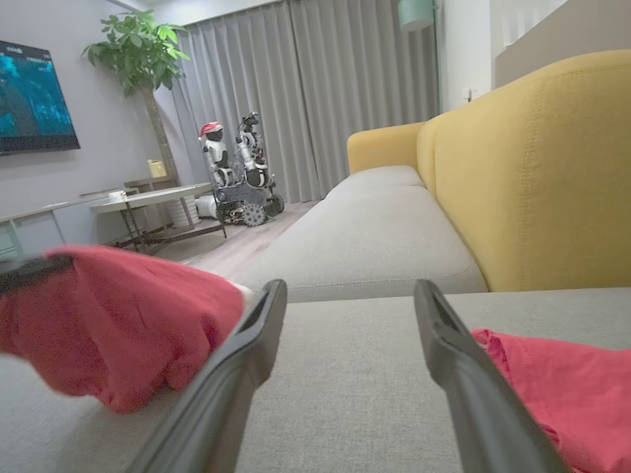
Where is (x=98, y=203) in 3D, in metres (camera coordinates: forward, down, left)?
(2.302, -0.211, 1.434)

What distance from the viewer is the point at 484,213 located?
0.644 metres

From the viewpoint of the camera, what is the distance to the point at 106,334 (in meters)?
0.283

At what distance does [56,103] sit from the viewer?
259.9 centimetres

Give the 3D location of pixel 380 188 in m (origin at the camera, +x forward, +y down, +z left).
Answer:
(1.595, -0.235, -0.324)

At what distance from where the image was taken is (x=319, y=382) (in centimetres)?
30.3

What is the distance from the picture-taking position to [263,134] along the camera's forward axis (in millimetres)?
3843

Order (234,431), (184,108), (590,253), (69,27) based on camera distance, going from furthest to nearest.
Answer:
(184,108) > (69,27) > (590,253) > (234,431)

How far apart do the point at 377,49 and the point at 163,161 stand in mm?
2405

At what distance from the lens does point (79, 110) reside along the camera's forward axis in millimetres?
2818

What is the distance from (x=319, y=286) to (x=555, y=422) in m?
0.502

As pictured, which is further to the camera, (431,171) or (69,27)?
(69,27)

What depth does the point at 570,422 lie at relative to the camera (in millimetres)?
179

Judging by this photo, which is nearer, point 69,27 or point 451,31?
point 451,31

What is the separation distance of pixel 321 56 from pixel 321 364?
3.735 m

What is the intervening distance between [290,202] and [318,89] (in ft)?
4.165

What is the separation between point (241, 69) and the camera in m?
3.742
